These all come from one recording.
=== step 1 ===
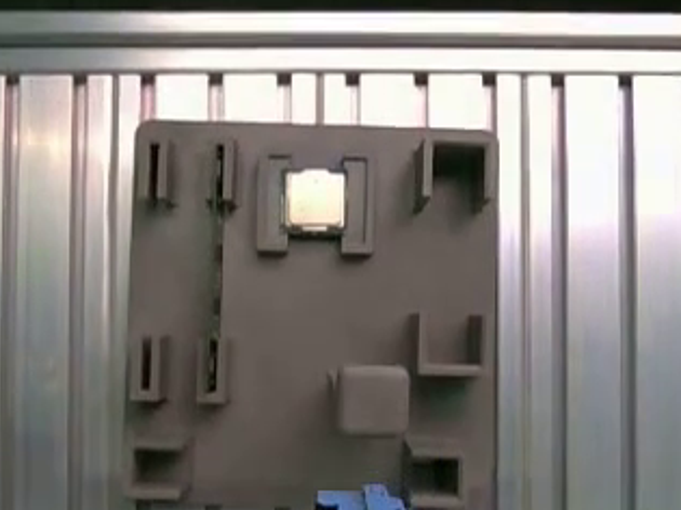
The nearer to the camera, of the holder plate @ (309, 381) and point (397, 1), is the holder plate @ (309, 381).
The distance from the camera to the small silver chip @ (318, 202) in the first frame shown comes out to 476mm.
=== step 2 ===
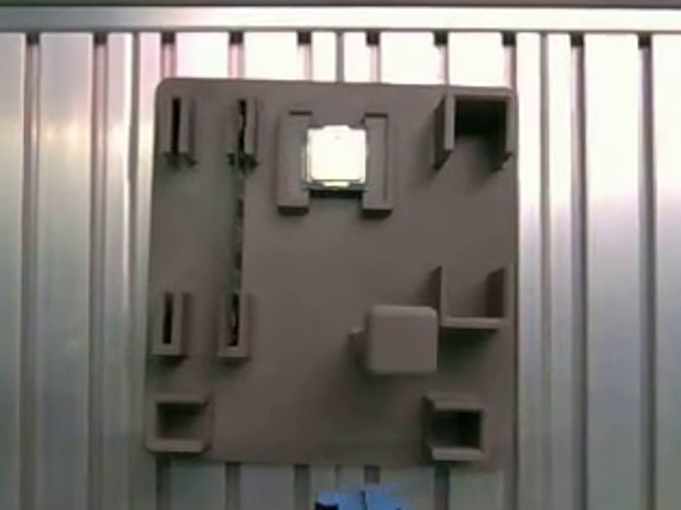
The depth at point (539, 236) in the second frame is 498mm.
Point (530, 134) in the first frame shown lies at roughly 504mm from the camera.
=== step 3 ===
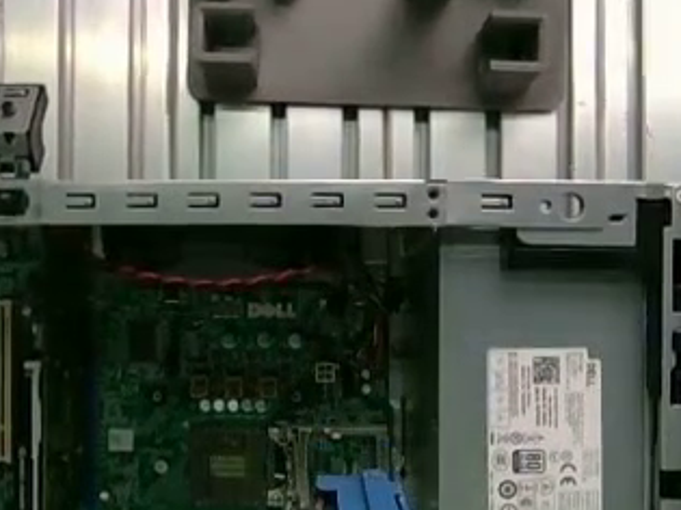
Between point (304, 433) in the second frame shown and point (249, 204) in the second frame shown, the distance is 133mm.
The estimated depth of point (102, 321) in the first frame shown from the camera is 485mm.
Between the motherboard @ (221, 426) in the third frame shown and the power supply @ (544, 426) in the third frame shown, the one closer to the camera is the power supply.
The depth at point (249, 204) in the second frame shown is 486mm.
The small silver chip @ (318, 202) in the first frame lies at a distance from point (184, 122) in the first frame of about 91mm.
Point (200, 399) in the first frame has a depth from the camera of 454mm.
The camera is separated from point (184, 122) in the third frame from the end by 492mm.
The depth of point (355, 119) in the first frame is 505mm.
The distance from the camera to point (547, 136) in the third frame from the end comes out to 504mm.
